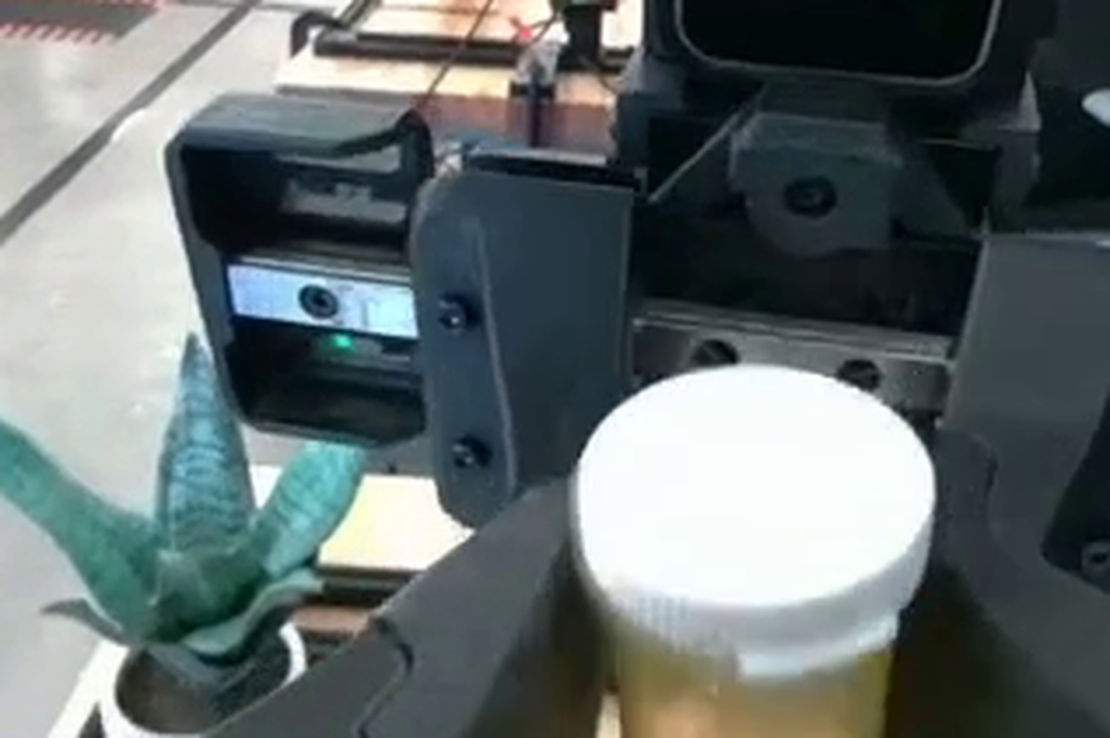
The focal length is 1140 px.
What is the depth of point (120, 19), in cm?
438.2
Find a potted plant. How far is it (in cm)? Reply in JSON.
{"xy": [194, 571], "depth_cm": 48.7}
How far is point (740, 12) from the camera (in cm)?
15.3
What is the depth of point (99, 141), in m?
3.43
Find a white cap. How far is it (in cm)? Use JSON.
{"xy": [754, 484], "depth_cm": 9.4}
